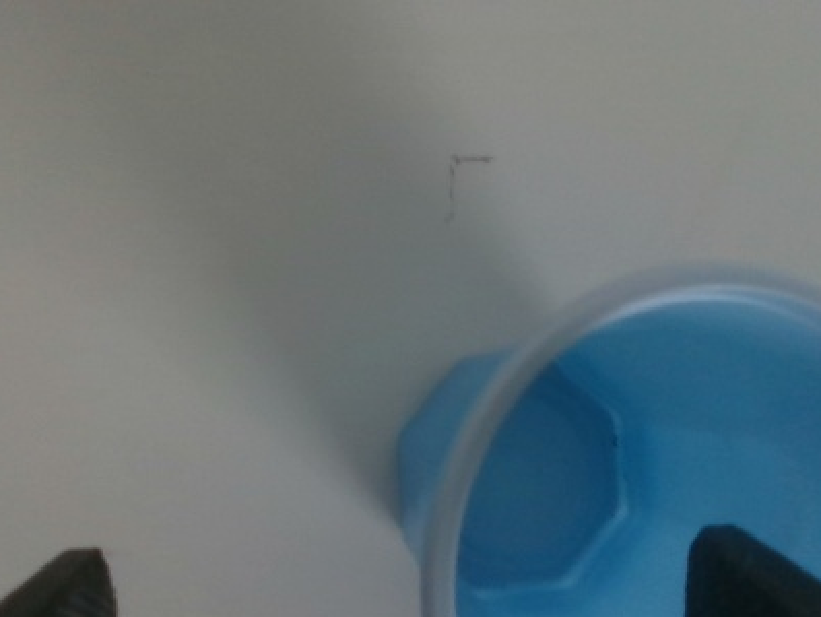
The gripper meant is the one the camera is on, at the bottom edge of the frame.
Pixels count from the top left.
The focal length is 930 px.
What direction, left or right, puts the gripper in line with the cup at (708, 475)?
Easy: right.

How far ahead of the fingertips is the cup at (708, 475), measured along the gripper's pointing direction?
4.9 cm or so.

